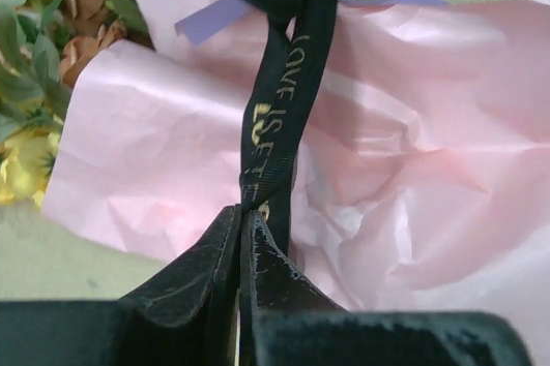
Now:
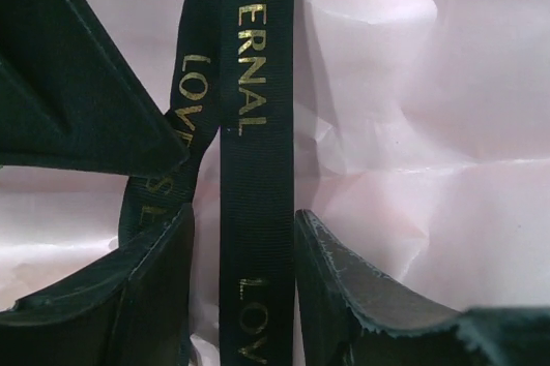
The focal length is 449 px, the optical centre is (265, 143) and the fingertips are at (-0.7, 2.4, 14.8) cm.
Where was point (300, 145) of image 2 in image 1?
[393, 127]
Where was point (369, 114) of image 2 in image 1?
[450, 107]
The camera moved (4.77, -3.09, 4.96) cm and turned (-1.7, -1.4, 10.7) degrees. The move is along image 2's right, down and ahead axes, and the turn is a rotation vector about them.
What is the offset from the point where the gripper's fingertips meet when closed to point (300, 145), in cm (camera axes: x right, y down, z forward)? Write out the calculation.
In image 1: (393, 127)
Lens distortion: small
With the camera's turn undone = (393, 127) rotated by (1.7, 1.4, -10.7) degrees = (399, 89)
Shift in x = 399 − 300 = 99 px
Pixels from centre = 399 − 265 = 134 px
Depth = (focal length × move right − pixels from centre × move ahead) ÷ shift = (449 × 4.77 − 134 × 4.96) ÷ 99 = (2141.73 − 664.64) ÷ 99 = 1477.09 ÷ 99 = 14.9 cm
Right of the camera = (x − centre x) × depth ÷ focal length = (300 − 265) × 14.9 ÷ 449 = 1.2 cm
Down from the camera = (y − centre y) × depth ÷ focal length = (145 − 143) × 14.9 ÷ 449 = 0.1 cm
Offset = (right, down, depth) − fingertips = (1.2, 0.1, 14.9) − (-0.7, 2.4, 14.8) = (1.9, -2.3, 0.1) cm
Is that point where the fingertips would close? no
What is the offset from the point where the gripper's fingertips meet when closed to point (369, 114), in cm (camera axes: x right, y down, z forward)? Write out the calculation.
In image 1: (450, 107)
Lens distortion: small
With the camera's turn undone = (450, 107) rotated by (1.7, 1.4, -10.7) degrees = (452, 58)
Shift in x = 452 − 369 = 83 px
Pixels from centre = 452 − 265 = 187 px
Depth = (focal length × move right − pixels from centre × move ahead) ÷ shift = (449 × 4.77 − 187 × 4.96) ÷ 83 = (2141.73 − 927.52) ÷ 83 = 1214.21 ÷ 83 = 14.6 cm
Right of the camera = (x − centre x) × depth ÷ focal length = (369 − 265) × 14.6 ÷ 449 = 3.4 cm
Down from the camera = (y − centre y) × depth ÷ focal length = (114 − 143) × 14.6 ÷ 449 = -0.9 cm
Offset = (right, down, depth) − fingertips = (3.4, -0.9, 14.6) − (-0.7, 2.4, 14.8) = (4.1, -3.3, -0.2) cm
Is that point where the fingertips would close? no
